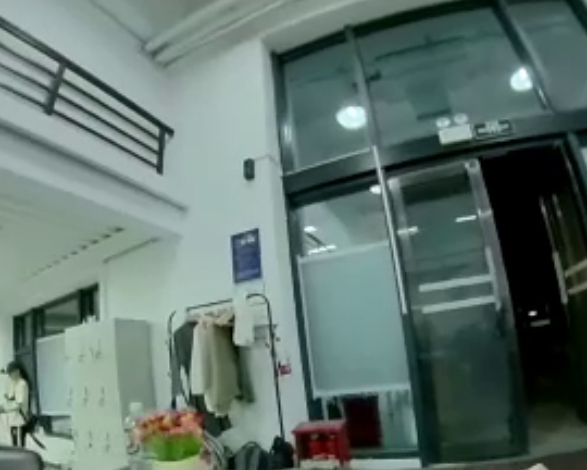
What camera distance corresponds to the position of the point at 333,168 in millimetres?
3028

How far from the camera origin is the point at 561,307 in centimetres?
232.1

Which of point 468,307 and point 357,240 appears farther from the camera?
point 357,240

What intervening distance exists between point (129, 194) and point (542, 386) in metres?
3.926

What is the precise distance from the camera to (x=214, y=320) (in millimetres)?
2341

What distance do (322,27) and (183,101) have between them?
1.791 m

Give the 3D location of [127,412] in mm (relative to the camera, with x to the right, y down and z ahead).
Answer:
(-1589, 1553, 2592)

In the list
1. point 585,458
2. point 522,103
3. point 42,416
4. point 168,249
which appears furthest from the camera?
point 42,416

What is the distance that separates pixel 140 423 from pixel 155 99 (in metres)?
3.973

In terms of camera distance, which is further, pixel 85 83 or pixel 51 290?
pixel 51 290

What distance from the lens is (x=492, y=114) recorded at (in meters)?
2.693

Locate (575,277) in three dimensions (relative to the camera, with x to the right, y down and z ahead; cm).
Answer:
(237.5, 24.8, 219.1)

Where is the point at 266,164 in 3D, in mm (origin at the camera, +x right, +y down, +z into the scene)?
(-250, -650, 3070)

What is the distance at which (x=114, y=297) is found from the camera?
357.2 cm

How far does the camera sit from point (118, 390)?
8.538 feet

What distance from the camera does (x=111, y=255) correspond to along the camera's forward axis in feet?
12.208

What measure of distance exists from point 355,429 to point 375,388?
1.412ft

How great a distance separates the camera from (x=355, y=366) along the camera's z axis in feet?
8.319

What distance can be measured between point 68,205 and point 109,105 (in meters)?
1.223

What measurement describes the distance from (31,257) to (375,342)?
14.523 ft

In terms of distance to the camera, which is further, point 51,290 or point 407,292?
point 51,290

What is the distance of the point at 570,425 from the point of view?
1954mm

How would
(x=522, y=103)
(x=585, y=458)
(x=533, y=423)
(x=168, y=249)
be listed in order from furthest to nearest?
(x=168, y=249)
(x=522, y=103)
(x=533, y=423)
(x=585, y=458)
